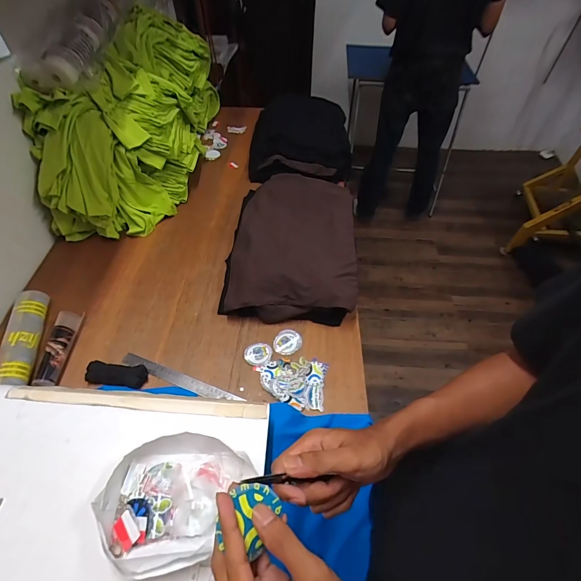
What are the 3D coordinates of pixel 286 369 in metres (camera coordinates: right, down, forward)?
(-0.009, 0.182, 0.767)

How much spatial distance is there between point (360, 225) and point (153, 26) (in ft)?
5.19

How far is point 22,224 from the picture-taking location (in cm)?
95.4

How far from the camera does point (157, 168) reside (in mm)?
1015

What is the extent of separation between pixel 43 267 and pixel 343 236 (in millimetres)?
870

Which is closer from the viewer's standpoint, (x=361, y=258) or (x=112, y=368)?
(x=112, y=368)

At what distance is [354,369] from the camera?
781 mm

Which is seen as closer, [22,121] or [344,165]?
[22,121]

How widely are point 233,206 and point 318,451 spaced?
0.94 metres

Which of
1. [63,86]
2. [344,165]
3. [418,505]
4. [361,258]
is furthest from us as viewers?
[361,258]

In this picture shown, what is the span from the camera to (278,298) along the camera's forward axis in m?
0.81

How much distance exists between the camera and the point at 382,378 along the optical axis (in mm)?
1592

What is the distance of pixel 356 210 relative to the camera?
7.636ft

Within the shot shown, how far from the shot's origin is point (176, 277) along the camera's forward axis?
36.42 inches

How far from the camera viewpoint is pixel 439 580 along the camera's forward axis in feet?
1.10

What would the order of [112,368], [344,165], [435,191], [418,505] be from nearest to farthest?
[418,505]
[112,368]
[344,165]
[435,191]

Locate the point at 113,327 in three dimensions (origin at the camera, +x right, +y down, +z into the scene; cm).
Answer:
(-43.7, 9.2, 82.7)

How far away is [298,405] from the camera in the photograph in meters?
0.72

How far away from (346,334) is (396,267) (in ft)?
4.33

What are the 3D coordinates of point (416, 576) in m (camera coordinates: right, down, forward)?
(0.129, 0.291, 0.341)

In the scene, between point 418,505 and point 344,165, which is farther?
point 344,165

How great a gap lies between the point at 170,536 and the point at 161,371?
381 millimetres

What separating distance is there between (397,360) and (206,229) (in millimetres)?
1124
